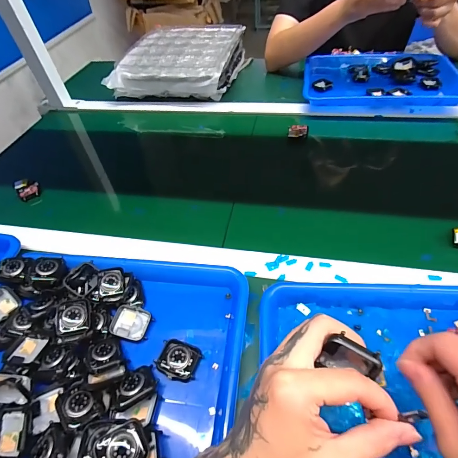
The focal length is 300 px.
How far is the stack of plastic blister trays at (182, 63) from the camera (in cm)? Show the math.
Opposite edges: (115, 65), (244, 65)
True size ≈ 34.7 cm
Size in the image = 244 - 115 = 129 px
Depth = focal length * true size / size in the image = 300 * 34.7 / 129 = 80.7 cm
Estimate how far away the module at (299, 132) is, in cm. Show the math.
Opposite edges: (288, 132), (308, 132)
True size ≈ 4.2 cm
Size in the image = 308 - 288 = 20 px
Depth = focal length * true size / size in the image = 300 * 4.2 / 20 = 63.0 cm
